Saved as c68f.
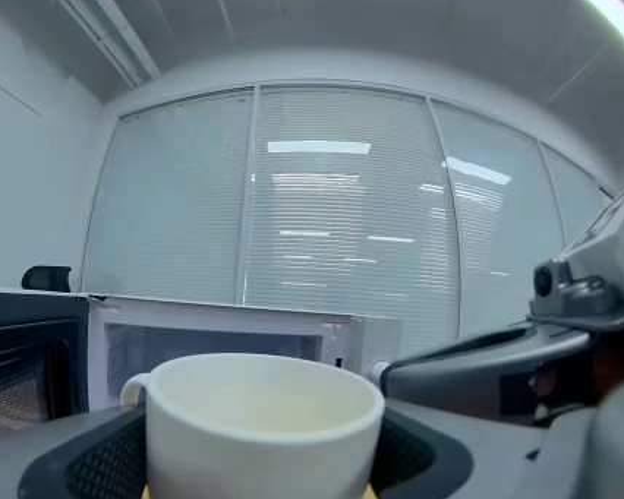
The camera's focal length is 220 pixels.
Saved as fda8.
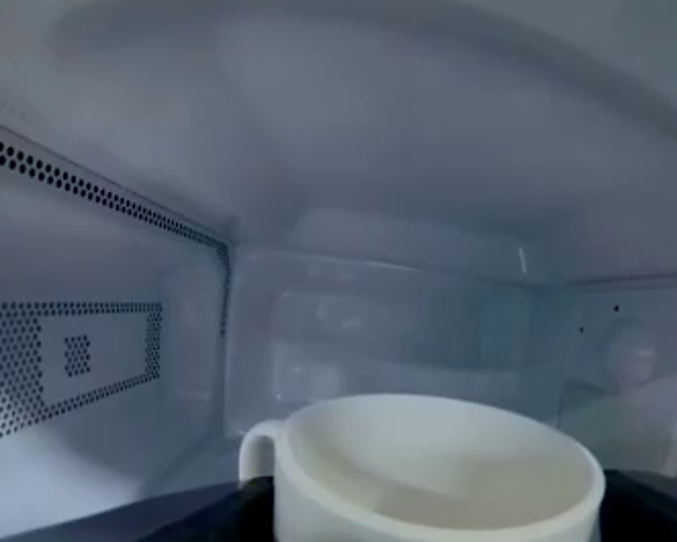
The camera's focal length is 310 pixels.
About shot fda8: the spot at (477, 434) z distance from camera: 0.09 metres
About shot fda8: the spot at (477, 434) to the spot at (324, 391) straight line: 0.21 metres
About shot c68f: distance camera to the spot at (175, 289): 1.02 metres
